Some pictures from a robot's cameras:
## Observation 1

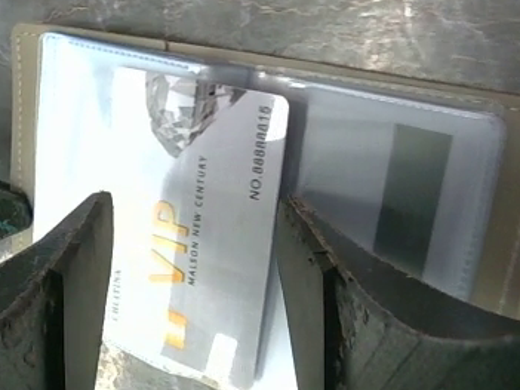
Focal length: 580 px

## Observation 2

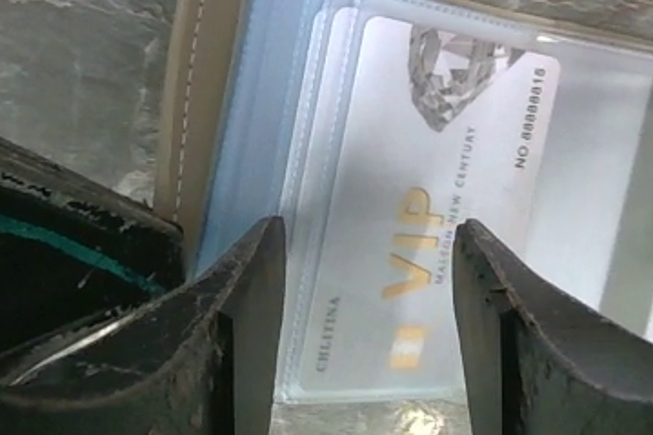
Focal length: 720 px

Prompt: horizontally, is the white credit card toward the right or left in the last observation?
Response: right

